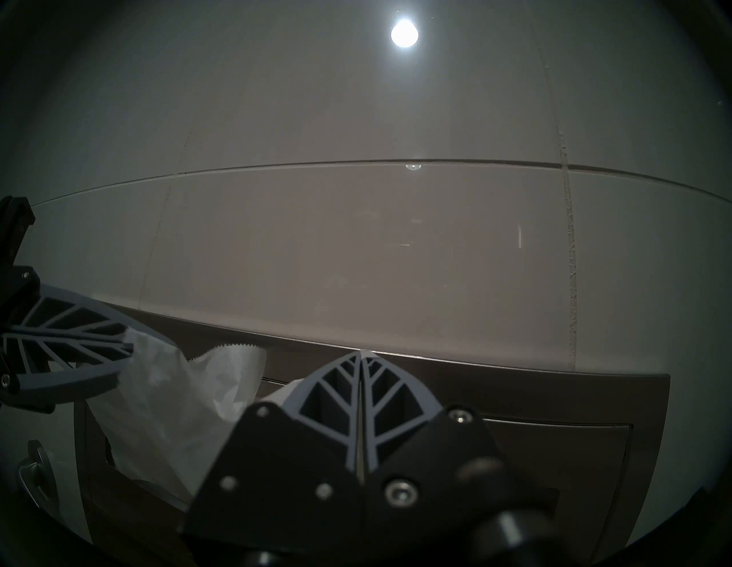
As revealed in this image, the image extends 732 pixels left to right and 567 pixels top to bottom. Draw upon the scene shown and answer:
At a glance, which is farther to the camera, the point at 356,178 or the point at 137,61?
the point at 137,61

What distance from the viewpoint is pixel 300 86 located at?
0.695 feet

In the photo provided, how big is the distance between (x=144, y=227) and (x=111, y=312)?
0.171m

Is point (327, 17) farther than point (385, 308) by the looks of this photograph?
Yes

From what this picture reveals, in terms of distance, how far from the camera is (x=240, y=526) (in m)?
0.040

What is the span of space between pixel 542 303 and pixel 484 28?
0.733 feet

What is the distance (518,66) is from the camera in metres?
0.172

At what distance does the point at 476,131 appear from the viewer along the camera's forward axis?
0.556 feet

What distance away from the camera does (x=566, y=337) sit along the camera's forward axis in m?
0.135

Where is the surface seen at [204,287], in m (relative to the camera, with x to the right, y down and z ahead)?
(-0.112, 0.005, 0.192)

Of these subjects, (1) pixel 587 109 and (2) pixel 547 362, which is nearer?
(2) pixel 547 362

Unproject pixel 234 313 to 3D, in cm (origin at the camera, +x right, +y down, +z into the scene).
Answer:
(-8.5, 2.1, 18.2)

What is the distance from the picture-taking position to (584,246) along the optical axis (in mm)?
141

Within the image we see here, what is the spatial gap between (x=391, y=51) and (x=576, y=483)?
0.312 metres

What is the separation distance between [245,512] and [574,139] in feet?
0.766

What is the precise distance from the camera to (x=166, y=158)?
23.3 centimetres

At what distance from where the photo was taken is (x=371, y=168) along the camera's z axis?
18.0 cm
